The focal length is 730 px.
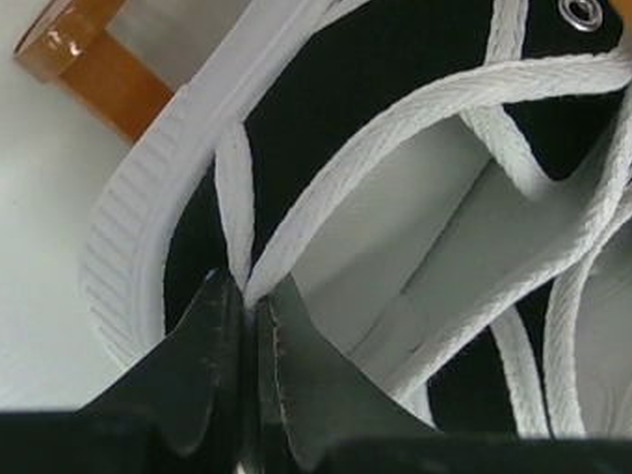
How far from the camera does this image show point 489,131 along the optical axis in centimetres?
15.2

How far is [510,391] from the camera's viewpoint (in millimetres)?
199

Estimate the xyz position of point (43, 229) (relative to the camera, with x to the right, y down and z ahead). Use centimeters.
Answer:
(-8.5, -0.2, 21.9)

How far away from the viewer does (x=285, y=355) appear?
0.322ft

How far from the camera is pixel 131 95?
20.5cm

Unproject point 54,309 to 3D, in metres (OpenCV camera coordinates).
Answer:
(-0.082, 0.023, 0.224)

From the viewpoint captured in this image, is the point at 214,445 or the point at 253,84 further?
the point at 253,84

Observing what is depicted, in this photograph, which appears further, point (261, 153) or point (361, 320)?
point (361, 320)

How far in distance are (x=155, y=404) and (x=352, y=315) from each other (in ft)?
0.32

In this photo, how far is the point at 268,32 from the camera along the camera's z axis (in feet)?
0.47

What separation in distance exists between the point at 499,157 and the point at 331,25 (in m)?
0.04

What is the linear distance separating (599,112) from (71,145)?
0.15 metres

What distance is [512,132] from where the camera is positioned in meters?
0.15

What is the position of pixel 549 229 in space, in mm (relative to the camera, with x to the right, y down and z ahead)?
(49, -2, 160)

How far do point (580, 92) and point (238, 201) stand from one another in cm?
7.1

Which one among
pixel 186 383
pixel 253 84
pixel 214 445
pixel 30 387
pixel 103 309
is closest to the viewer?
pixel 214 445

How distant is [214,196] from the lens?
144 mm

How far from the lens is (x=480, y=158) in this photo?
173 mm

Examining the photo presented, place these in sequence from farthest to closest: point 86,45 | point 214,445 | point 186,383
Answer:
point 86,45 > point 186,383 > point 214,445

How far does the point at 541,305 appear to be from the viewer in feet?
0.65

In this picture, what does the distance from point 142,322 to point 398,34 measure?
80mm

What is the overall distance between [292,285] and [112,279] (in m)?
0.05

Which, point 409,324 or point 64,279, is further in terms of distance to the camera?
point 64,279
